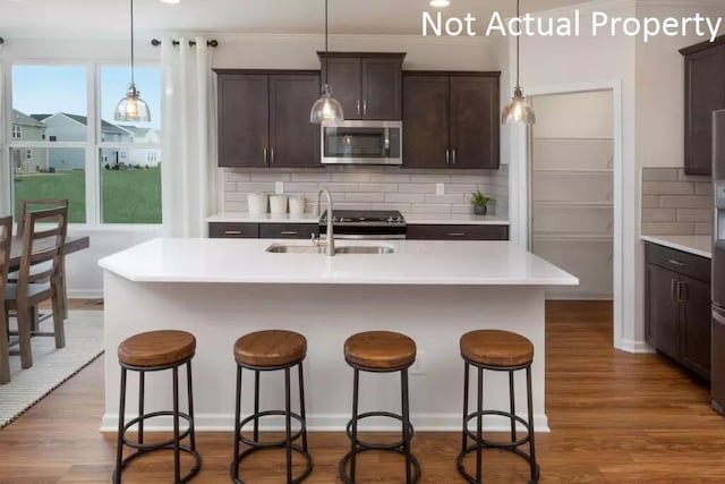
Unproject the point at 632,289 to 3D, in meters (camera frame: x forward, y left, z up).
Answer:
(4.45, -1.98, -0.35)

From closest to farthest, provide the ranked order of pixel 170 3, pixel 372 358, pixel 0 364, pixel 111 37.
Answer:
pixel 372 358 < pixel 0 364 < pixel 170 3 < pixel 111 37

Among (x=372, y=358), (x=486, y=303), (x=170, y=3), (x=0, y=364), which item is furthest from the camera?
(x=170, y=3)

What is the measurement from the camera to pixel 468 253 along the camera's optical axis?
3.35 meters

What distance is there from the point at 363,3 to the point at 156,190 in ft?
9.63

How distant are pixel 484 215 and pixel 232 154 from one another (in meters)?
2.39

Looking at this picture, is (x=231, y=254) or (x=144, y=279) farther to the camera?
(x=231, y=254)

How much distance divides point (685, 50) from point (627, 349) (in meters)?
2.17

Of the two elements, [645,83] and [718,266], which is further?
[645,83]

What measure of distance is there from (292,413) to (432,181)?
134 inches

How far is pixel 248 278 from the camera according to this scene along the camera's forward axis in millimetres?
2617

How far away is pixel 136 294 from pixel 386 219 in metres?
2.59

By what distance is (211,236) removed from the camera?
17.5 ft

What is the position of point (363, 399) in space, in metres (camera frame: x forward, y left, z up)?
(3.10, 0.00, -0.80)

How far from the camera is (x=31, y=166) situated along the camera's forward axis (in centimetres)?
619

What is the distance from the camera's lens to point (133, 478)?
2625 millimetres

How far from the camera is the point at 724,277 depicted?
319 cm

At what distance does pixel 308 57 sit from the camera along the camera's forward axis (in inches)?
226

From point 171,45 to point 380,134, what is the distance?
210 centimetres

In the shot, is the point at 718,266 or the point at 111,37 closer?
the point at 718,266

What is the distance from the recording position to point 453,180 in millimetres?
5887

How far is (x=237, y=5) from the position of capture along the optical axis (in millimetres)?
4703

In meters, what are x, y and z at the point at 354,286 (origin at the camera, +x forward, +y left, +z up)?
(3.05, 0.04, -0.22)
